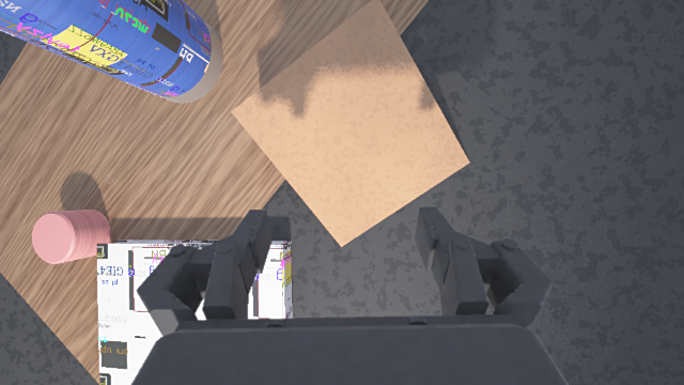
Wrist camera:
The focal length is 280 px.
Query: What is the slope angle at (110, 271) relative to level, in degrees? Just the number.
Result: 0
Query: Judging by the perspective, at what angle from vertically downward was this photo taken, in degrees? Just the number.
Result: 9
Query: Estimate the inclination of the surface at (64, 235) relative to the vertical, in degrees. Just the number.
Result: 90
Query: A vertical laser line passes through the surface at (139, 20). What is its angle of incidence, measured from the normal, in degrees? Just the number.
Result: 90
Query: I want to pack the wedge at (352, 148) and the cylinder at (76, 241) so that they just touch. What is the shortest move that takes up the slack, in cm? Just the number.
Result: 15.7
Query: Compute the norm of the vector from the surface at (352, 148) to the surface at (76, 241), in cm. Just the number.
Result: 21.8
